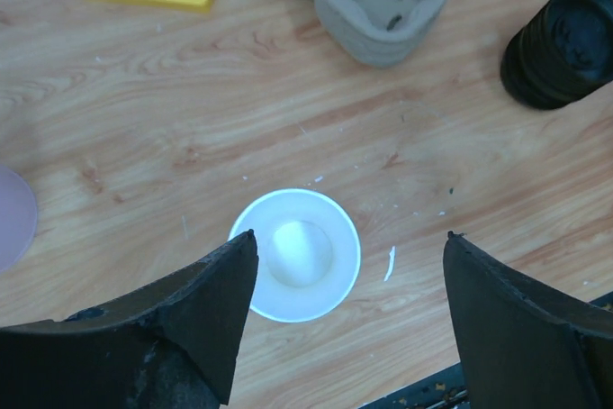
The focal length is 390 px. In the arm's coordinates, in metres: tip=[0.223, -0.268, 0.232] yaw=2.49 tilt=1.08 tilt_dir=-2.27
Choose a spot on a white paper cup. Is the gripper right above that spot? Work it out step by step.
White paper cup: pixel (308, 240)
Going straight down, the gripper lands at: (328, 257)
Gap right in the picture ≈ -0.019 m
Gap up in the picture ≈ 0.015 m
Picture right, in the arm's axes = (cos(yaw), sin(yaw)) = (cos(2.49), sin(2.49)) = (-0.795, 0.606)
Picture up, in the arm's axes = (-sin(yaw), cos(yaw)) = (-0.606, -0.795)
Move = gap right × picture right + gap up × picture up = -0.019 × (-0.795, 0.606) + 0.015 × (-0.606, -0.795) = (0.006, -0.023) m
Goal = tip + move = (0.223, -0.268) + (0.006, -0.023) = (0.229, -0.291) m
Distance to move = √(0.006² + (-0.023)²) = 0.024 m
Lined up (within 0.02 m)? 0.024 ≥ 0.02, so no
